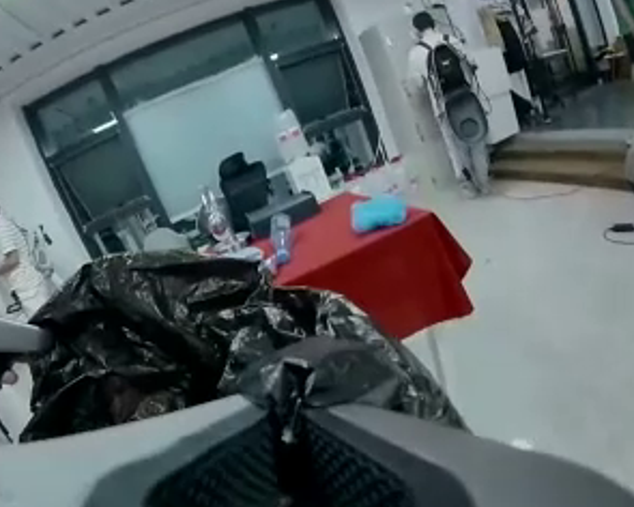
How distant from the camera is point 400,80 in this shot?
277.8 centimetres

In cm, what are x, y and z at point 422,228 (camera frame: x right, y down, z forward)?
(24.6, -5.6, 74.4)

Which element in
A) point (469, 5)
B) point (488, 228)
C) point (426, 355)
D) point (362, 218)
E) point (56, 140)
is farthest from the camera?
point (469, 5)

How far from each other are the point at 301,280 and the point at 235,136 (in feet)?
9.478

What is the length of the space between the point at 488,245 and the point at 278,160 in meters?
2.241

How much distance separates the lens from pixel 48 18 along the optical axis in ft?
5.694

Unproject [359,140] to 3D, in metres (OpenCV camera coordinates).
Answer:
(0.513, -1.308, 3.652)

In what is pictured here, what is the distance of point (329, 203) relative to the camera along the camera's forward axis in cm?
118.4

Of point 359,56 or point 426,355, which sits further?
point 359,56

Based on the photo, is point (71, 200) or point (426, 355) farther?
point (71, 200)

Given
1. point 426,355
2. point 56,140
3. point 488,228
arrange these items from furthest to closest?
1. point 56,140
2. point 488,228
3. point 426,355

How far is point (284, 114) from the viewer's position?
8.816ft

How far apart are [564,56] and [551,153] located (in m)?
2.750

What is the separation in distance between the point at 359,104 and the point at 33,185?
3.512 metres

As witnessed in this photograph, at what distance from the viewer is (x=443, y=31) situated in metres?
2.775

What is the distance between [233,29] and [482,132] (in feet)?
8.623

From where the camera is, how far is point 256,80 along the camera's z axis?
3079 mm

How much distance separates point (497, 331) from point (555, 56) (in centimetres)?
474.3

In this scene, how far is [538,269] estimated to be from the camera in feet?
5.314

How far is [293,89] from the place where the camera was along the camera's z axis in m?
3.210

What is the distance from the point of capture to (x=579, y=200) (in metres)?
2.033

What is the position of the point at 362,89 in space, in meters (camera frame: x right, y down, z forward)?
(0.518, -1.793, 3.317)

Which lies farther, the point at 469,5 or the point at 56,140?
the point at 469,5
